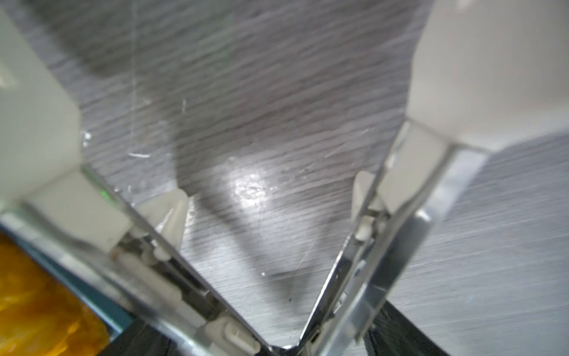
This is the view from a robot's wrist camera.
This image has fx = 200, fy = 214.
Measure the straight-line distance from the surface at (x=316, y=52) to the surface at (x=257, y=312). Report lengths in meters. 0.138 m
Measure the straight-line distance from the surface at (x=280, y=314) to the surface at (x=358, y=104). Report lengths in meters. 0.126 m
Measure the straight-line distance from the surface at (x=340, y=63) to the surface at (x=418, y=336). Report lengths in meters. 0.081 m
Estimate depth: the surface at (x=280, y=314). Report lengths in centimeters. 13.0 cm
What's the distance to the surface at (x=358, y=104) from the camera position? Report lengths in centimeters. 6.6 cm
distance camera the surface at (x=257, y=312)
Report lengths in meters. 0.130 m
